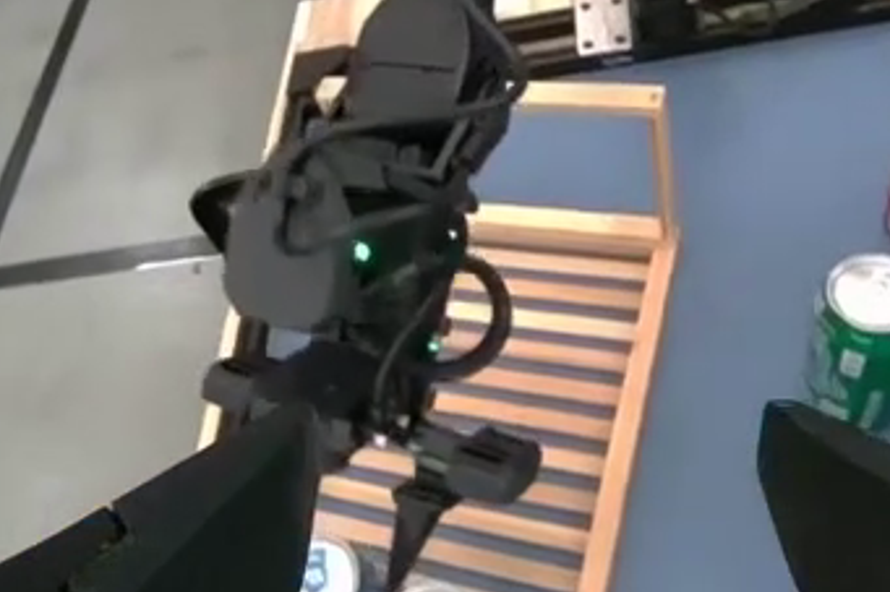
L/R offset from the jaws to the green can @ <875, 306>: 22.1 centimetres right
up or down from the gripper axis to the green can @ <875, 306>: down
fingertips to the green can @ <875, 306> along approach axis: 34.6 centimetres
